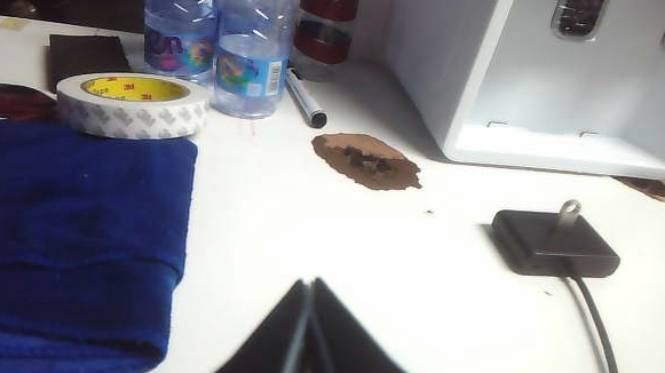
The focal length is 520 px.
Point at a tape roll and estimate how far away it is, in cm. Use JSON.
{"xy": [140, 106], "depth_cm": 39.0}
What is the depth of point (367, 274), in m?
0.340
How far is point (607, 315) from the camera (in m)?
0.343
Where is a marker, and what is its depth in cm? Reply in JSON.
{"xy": [315, 116], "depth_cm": 50.5}
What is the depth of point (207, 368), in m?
0.260
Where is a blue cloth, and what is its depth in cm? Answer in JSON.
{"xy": [61, 222], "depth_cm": 28.6}
